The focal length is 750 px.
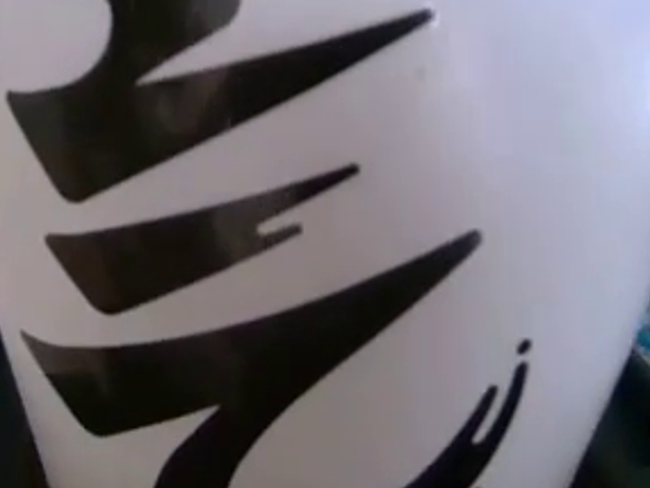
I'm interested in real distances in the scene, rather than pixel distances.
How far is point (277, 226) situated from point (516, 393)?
27 mm

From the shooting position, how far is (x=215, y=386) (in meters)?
0.063

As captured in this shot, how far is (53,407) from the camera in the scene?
0.231ft

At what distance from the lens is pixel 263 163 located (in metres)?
0.056

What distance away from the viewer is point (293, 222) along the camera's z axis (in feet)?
0.188

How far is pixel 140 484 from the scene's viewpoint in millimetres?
70

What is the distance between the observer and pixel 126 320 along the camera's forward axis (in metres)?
0.062

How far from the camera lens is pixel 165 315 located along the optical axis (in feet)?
0.200

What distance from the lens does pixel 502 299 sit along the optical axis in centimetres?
6.3

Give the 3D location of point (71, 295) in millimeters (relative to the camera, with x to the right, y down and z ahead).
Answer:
(-22, 4, 63)

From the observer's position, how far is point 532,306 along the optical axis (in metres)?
0.064

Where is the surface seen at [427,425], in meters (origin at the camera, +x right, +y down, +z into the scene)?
(0.009, 0.016, 0.066)

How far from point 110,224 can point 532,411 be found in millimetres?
41

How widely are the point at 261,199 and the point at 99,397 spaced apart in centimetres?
2.5

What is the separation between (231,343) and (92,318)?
0.013m

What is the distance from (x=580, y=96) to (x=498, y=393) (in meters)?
0.026

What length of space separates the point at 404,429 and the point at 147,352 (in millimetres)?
23

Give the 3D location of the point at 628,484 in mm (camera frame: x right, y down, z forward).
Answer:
(30, 25, 80)
